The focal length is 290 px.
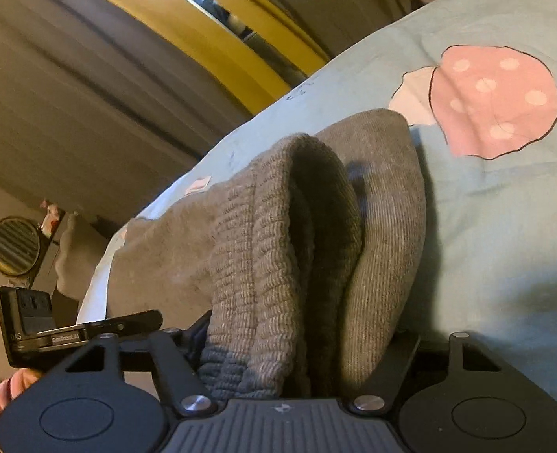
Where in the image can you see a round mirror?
(13, 246)

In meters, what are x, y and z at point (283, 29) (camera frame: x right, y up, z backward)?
(0.012, 0.665, -0.830)

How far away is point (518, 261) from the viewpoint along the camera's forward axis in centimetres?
10.6

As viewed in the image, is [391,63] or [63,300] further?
[63,300]

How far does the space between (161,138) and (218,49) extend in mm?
480

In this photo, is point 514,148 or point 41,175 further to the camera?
point 41,175

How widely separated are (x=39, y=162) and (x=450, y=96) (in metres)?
1.852

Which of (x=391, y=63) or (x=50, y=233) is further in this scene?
(x=50, y=233)

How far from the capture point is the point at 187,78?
0.992 m

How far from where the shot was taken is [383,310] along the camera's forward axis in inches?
3.80

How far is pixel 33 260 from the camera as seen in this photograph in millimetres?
1579

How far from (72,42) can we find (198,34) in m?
0.567

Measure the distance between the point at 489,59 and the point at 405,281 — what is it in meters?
0.219

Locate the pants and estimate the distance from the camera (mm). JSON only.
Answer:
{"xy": [279, 237], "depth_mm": 95}

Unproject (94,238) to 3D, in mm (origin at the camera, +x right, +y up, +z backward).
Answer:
(-1083, -56, -1490)

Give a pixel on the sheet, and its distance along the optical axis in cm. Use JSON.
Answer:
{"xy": [515, 217], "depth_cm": 11.5}

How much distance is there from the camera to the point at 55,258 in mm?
1576

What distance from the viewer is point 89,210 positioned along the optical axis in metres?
1.524

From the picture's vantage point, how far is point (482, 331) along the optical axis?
105 mm

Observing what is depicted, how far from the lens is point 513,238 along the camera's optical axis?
112 mm
